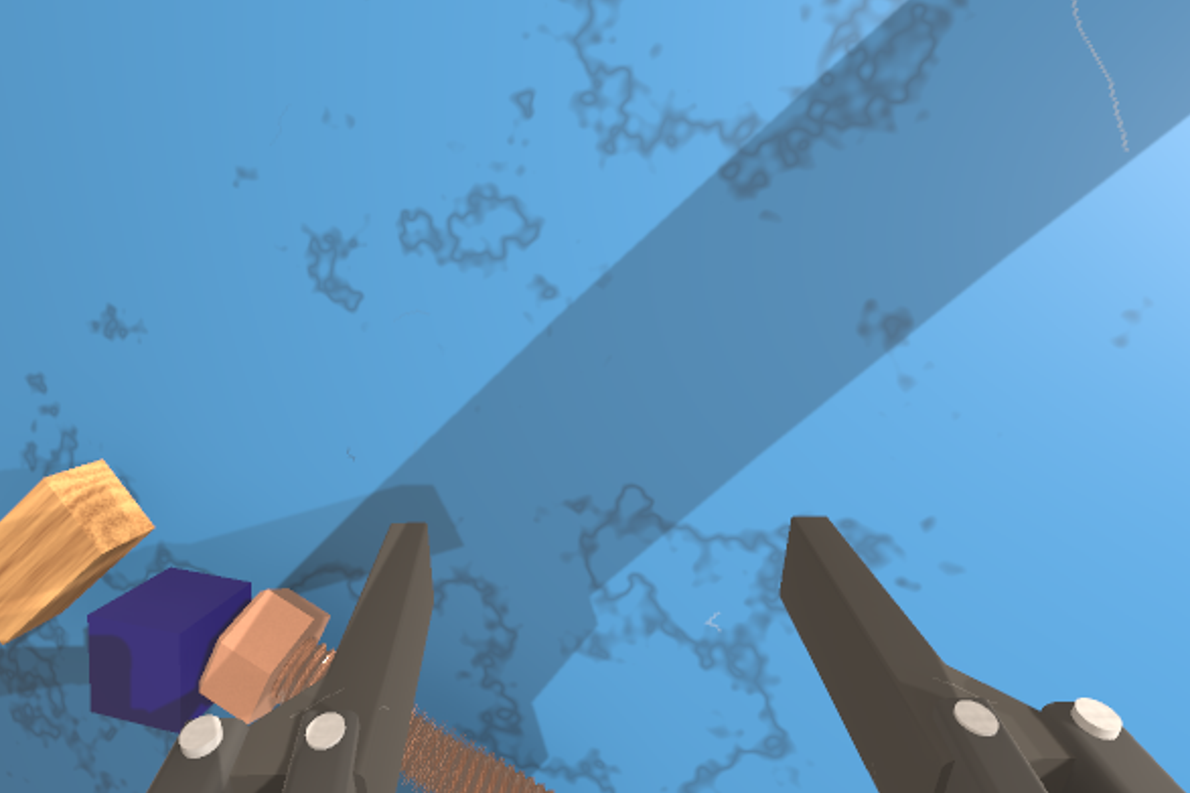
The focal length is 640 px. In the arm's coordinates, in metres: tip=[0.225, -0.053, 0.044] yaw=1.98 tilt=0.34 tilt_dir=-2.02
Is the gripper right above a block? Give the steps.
Block: pixel (161, 645)
Going straight down, the gripper lands at: (630, 473)
Offset right in the image ≈ -0.130 m
Offset up in the image ≈ -0.048 m
Image right, in the arm's axes = (cos(yaw), sin(yaw)) = (cos(1.98), sin(1.98)) = (-0.398, 0.917)
Image up, in the arm's axes = (-sin(yaw), cos(yaw)) = (-0.917, -0.398)
Move = offset right × image right + offset up × image up = -0.130 × (-0.398, 0.917) + (-0.048) × (-0.917, -0.398) = (0.096, -0.100) m
New position = tip + move = (0.225, -0.053) + (0.096, -0.100) = (0.321, -0.153) m
Distance to move = √(0.096² + (-0.100)²) = 0.139 m
Lined up (within 0.02 m)? 0.139 ≥ 0.02, so no
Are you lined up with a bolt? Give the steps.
Bolt: pixel (471, 781)
Going straight down, the gripper lands at: (630, 473)
Offset right in the image ≈ -0.042 m
Offset up in the image ≈ -0.084 m
Image right, in the arm's axes = (cos(yaw), sin(yaw)) = (cos(1.98), sin(1.98)) = (-0.398, 0.917)
Image up, in the arm's axes = (-sin(yaw), cos(yaw)) = (-0.917, -0.398)
Move = offset right × image right + offset up × image up = -0.042 × (-0.398, 0.917) + (-0.084) × (-0.917, -0.398) = (0.094, -0.005) m
New position = tip + move = (0.225, -0.053) + (0.094, -0.005) = (0.319, -0.058) m
Distance to move = √(0.094² + (-0.005)²) = 0.094 m
Lined up (within 0.02 m)? 0.094 ≥ 0.02, so no
